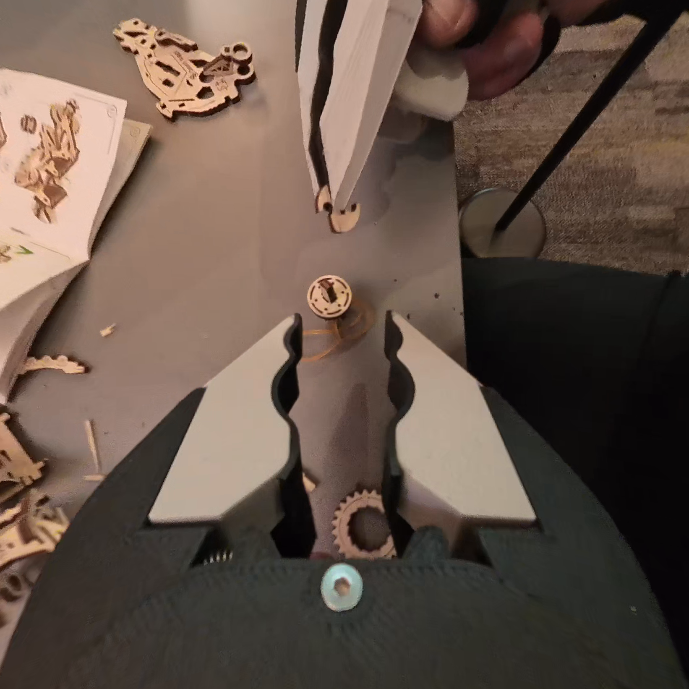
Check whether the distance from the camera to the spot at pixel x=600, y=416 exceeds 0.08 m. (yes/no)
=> yes
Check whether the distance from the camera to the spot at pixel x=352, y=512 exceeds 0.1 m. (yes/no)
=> yes
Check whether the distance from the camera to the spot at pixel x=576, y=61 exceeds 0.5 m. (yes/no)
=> yes
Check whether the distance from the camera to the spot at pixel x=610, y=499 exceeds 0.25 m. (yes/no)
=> no
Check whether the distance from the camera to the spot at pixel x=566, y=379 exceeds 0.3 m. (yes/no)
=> no
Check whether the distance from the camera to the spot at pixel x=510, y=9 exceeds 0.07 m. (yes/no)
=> yes
